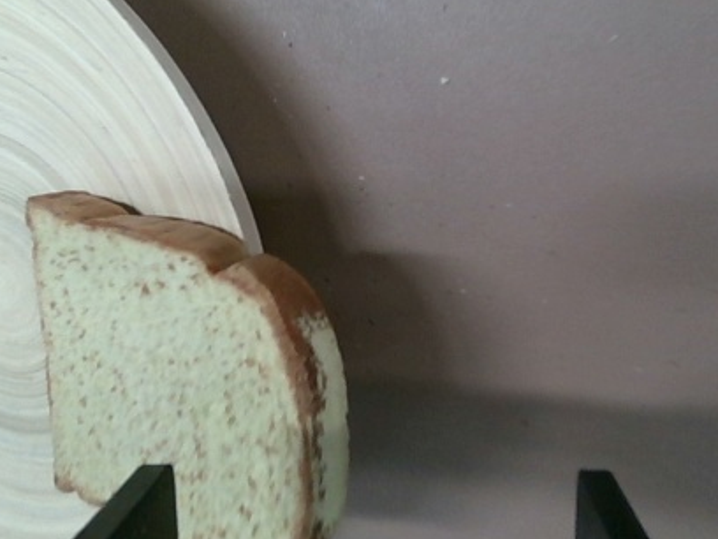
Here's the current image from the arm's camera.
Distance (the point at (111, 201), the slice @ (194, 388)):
3.3 inches.
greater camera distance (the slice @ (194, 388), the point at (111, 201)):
The point at (111, 201).
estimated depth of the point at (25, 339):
12.1 inches.
